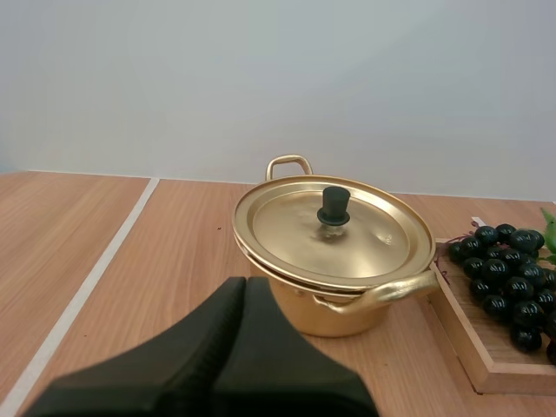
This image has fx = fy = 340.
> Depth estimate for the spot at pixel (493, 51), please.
around 40.9 centimeters
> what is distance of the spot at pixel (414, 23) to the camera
around 39.2 centimeters
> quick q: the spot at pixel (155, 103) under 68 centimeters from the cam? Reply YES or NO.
YES
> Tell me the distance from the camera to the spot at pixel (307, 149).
around 47.5 centimeters
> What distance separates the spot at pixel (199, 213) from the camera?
around 42.4 centimeters
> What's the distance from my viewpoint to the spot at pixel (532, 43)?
around 40.5 centimeters
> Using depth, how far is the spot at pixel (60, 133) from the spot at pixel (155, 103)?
around 14.4 centimeters
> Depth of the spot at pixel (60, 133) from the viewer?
around 45.7 centimeters
